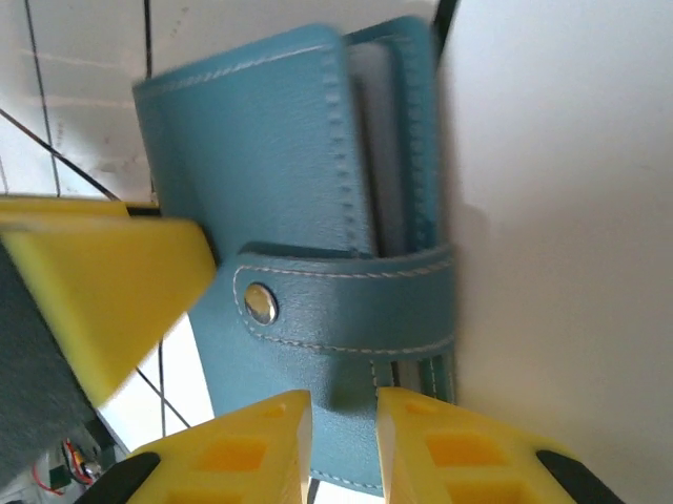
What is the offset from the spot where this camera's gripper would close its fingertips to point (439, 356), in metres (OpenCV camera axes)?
(0.020, -0.013, -0.005)

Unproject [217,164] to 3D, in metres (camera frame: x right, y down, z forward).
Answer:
(-0.027, -0.021, 0.093)

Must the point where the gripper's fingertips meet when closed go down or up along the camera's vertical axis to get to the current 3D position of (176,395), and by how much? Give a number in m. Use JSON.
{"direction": "down", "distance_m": 0.035}

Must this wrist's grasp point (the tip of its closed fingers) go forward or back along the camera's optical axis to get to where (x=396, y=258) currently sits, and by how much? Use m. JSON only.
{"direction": "back", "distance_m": 0.017}

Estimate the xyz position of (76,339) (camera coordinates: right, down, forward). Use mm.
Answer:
(-46, 15, 73)

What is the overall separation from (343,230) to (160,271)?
0.135 ft

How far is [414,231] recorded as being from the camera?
0.260 feet

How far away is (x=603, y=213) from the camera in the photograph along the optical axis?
66 mm

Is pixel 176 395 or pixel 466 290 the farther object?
pixel 176 395

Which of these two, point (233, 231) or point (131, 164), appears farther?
point (131, 164)

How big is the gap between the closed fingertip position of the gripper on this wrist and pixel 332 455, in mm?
22

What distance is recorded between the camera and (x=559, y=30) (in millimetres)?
62

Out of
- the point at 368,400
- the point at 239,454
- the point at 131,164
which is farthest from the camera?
the point at 131,164

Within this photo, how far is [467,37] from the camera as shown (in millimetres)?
71

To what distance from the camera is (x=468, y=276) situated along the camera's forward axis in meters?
0.084

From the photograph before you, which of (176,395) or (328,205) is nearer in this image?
(328,205)

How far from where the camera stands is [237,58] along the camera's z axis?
0.257ft

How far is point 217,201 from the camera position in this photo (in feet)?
0.323

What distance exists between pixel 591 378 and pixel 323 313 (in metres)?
0.051

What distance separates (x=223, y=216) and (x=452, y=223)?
0.052 m

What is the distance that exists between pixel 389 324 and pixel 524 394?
32 millimetres

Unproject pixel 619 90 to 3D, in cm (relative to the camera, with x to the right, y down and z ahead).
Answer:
(4.1, -2.4, 6.0)

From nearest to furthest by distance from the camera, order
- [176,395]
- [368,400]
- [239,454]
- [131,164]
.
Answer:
[239,454] < [368,400] < [131,164] < [176,395]

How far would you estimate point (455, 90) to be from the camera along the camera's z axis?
7.5 cm

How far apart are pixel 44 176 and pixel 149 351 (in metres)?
0.206

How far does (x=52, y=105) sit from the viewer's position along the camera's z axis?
0.197 metres
